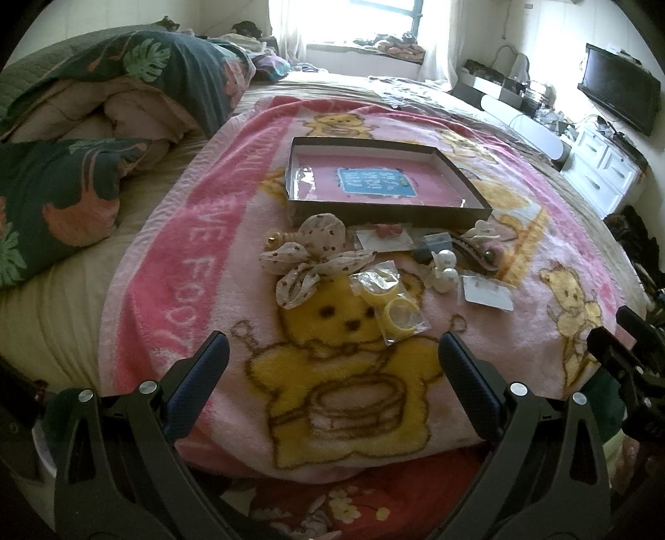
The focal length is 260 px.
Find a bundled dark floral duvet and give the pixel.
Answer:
(83,137)

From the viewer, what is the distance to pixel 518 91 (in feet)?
5.087

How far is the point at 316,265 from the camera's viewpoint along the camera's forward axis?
9.54 inches

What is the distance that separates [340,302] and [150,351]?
0.190 meters

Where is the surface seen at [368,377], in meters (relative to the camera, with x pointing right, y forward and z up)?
(0.031, 0.203, -0.096)

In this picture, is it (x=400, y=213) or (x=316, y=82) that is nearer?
(x=400, y=213)

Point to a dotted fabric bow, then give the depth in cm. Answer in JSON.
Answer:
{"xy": [310, 258], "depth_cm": 25.1}

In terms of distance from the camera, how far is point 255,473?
0.168m

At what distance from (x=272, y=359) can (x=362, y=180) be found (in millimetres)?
313

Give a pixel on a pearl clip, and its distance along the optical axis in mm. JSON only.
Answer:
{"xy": [445, 270], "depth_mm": 252}

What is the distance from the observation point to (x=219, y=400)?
0.179m

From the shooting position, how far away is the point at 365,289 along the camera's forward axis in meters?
0.242

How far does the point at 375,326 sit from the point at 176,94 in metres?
0.529

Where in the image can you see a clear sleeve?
(486, 293)

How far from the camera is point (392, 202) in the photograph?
14.73 inches

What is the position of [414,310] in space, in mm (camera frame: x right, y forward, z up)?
(78, 231, -43)

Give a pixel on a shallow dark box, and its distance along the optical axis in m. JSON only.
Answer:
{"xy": [466, 195], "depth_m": 0.394}

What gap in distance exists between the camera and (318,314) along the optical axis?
0.231 meters

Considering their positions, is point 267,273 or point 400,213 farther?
point 400,213

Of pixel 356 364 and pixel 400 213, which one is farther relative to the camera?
pixel 400 213

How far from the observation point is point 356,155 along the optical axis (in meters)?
0.474

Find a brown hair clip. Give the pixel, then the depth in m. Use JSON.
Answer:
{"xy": [474, 249], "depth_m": 0.288}

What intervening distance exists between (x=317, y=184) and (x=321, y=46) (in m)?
2.765
